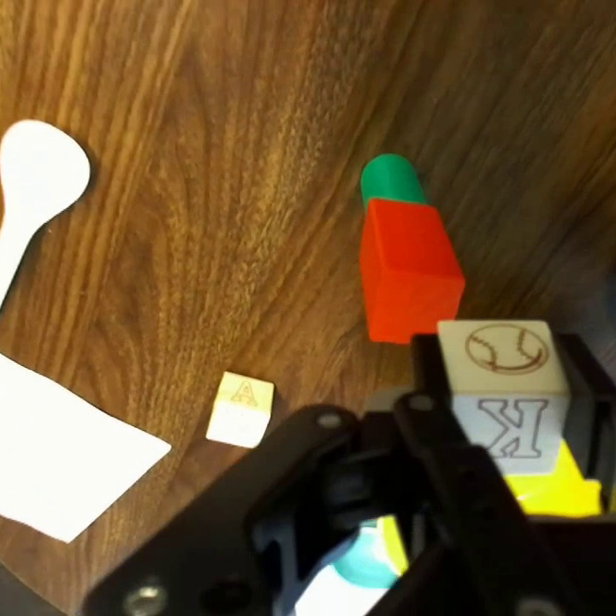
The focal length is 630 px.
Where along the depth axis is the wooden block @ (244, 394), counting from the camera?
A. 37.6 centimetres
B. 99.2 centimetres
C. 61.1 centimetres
A. 37.6 centimetres
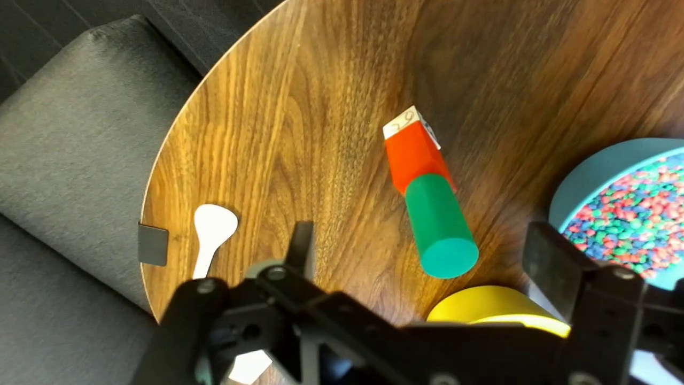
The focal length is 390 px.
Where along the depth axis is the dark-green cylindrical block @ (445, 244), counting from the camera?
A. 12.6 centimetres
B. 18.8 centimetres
B. 18.8 centimetres
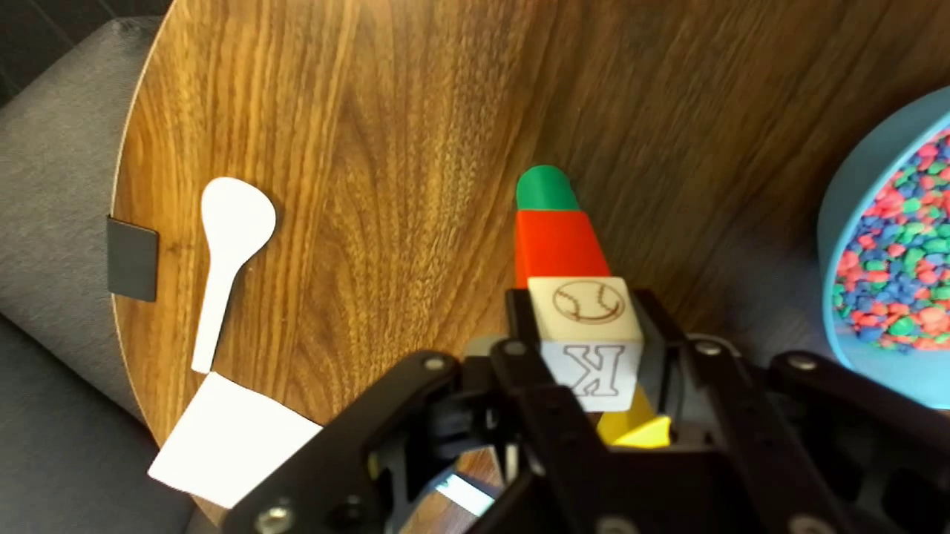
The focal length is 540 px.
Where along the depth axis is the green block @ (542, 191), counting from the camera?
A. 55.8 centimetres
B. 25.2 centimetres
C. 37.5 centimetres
B. 25.2 centimetres
